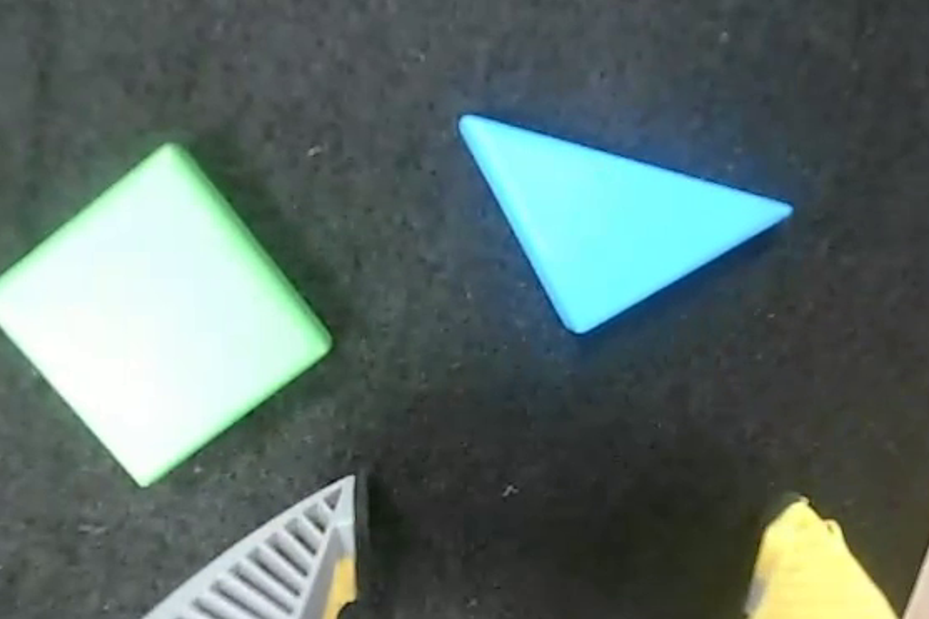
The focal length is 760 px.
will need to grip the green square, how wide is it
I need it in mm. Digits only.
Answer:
36
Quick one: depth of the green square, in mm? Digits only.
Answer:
106
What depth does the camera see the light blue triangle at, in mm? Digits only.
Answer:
105
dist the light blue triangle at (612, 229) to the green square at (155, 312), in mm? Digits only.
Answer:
65
